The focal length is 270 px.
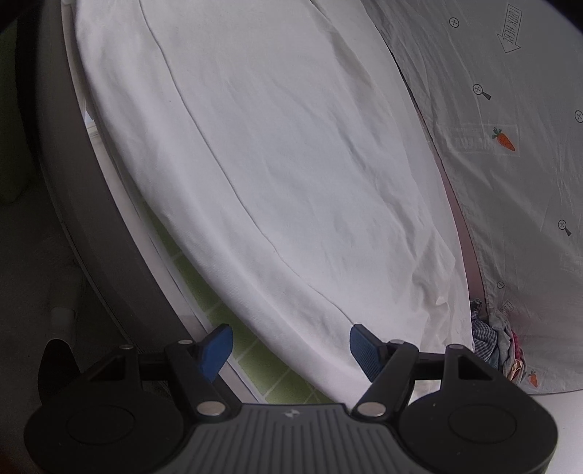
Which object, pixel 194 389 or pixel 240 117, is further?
pixel 240 117

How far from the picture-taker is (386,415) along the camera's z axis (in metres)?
0.056

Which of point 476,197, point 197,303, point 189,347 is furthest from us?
point 476,197

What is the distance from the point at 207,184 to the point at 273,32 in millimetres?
214

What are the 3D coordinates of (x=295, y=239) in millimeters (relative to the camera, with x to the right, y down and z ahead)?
(4, -19, 208)

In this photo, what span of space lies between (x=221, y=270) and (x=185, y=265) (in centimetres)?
2.4

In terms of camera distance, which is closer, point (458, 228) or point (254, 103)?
point (254, 103)

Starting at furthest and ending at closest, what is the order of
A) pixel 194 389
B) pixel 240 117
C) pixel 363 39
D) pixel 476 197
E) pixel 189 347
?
pixel 476 197
pixel 363 39
pixel 240 117
pixel 189 347
pixel 194 389

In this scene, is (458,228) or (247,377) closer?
(247,377)

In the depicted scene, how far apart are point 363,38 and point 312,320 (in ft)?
1.871

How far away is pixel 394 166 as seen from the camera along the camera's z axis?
326mm

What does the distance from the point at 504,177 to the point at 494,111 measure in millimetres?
173

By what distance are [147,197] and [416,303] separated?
0.351 meters

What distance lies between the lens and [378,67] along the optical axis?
422 mm

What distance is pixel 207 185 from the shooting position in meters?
0.157

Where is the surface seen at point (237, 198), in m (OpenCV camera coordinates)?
(-0.035, -0.043, 0.175)

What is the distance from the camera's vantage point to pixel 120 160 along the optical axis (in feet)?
0.405

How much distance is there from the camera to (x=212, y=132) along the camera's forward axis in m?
0.163

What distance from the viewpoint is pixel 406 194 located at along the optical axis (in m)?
0.317

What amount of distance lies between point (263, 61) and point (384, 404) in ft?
0.889

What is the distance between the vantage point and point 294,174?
21.5cm

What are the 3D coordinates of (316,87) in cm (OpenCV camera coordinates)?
(2.9, -19.2, 25.1)

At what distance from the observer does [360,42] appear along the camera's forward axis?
39.1 cm
